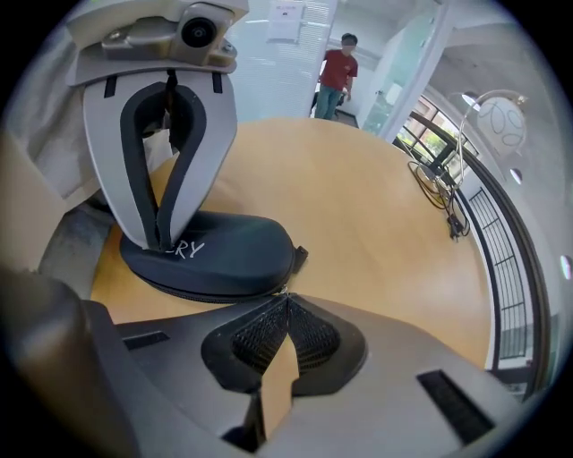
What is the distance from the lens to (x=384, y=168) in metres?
0.28

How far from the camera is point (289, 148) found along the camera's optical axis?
0.24 metres

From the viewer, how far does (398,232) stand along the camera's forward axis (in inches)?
7.01

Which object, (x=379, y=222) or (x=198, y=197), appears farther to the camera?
(x=379, y=222)

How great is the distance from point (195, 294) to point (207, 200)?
0.398 feet

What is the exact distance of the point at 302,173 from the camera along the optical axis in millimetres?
205

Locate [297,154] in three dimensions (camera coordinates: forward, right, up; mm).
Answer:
(235, 18, 137)

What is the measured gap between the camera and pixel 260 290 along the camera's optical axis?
0.09m

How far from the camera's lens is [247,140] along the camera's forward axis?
0.24 metres

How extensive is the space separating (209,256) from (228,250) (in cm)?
1.2

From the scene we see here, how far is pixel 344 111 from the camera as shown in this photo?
2811 millimetres

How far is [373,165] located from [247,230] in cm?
32.4

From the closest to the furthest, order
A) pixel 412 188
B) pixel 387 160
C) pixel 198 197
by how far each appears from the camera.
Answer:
pixel 198 197 < pixel 412 188 < pixel 387 160

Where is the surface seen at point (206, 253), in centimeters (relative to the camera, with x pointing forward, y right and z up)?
(7.3, -4.9, -1.6)

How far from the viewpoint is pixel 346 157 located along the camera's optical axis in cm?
26.0

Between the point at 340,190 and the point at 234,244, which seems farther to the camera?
the point at 340,190

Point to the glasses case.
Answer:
[215, 256]

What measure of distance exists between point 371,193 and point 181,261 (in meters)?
0.27
